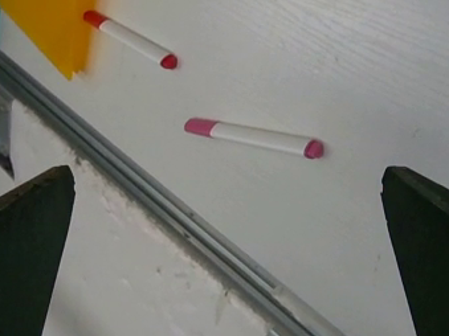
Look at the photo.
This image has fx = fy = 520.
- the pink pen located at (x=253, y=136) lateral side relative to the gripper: Right.
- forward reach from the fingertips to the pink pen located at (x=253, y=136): 14.5cm.
